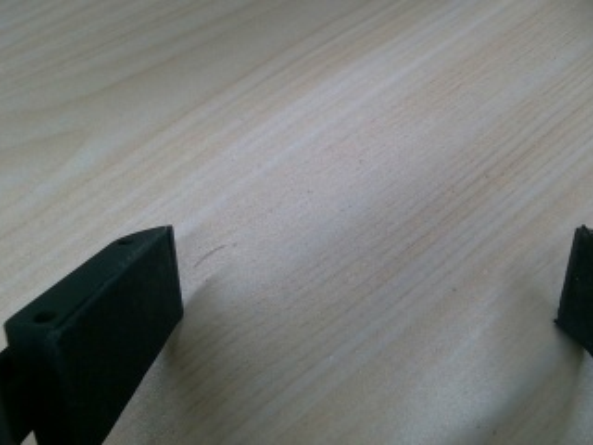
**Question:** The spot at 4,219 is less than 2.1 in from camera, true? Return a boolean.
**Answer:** false

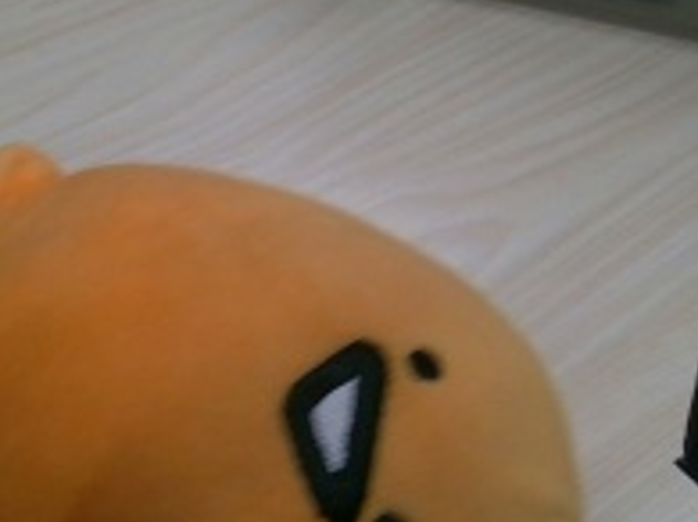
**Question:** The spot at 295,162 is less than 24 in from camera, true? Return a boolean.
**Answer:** true

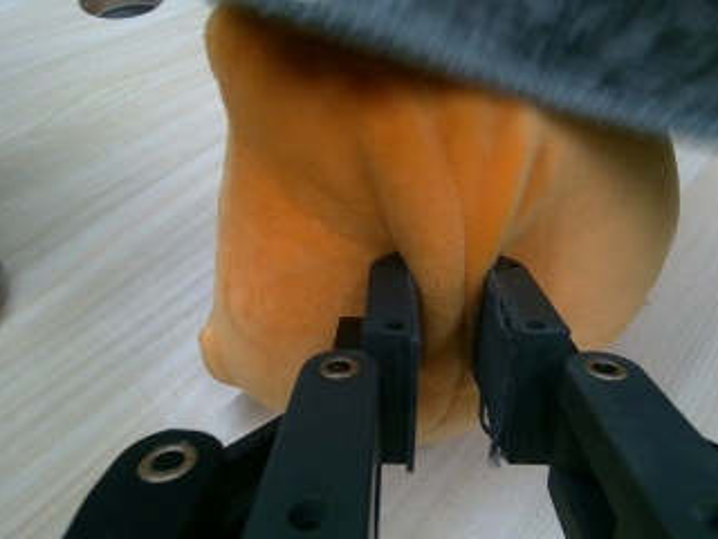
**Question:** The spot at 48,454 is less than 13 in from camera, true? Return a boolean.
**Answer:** true

